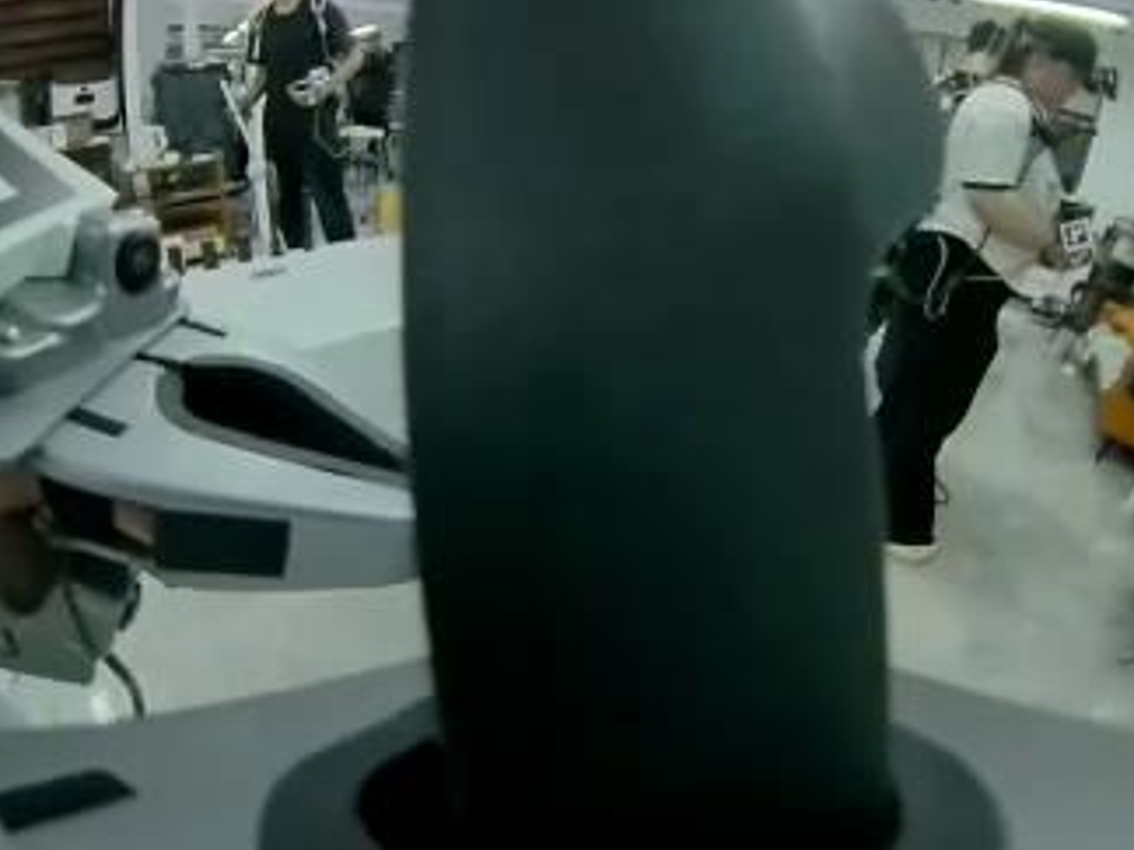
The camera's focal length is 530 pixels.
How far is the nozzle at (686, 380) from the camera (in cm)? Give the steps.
Physical size ≈ 5.6 cm
Edges: (406, 366), (864, 390)
Size in the image = √((864 − 406)² + (390 − 366)²) = 459 px
Distance from the camera = focal length × physical size ÷ size in the image = 530 × 5.6 ÷ 459 = 6.5 cm
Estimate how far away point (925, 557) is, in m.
1.43
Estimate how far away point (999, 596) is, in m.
1.31
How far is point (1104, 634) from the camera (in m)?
1.17
